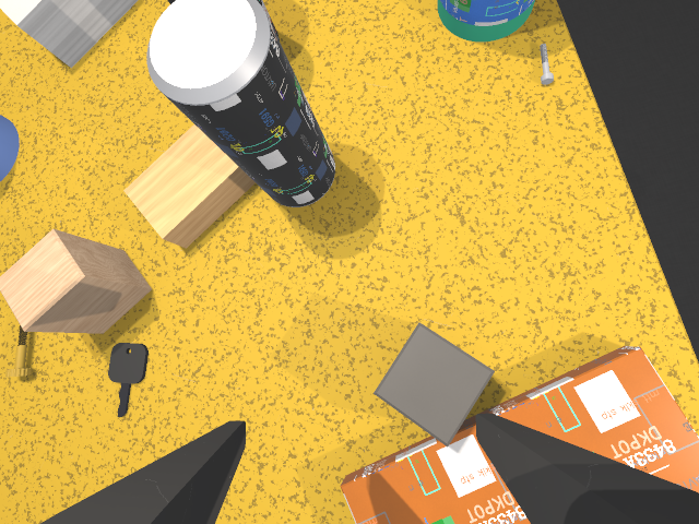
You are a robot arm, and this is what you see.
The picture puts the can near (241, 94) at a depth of 6.3 inches.
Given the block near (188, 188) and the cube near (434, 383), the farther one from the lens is the block.
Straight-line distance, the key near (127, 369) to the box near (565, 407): 10.8 inches.
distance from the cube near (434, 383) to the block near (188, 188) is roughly 7.7 inches
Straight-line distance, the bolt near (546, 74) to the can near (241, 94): 8.2 inches.
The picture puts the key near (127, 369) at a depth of 11.0 inches.
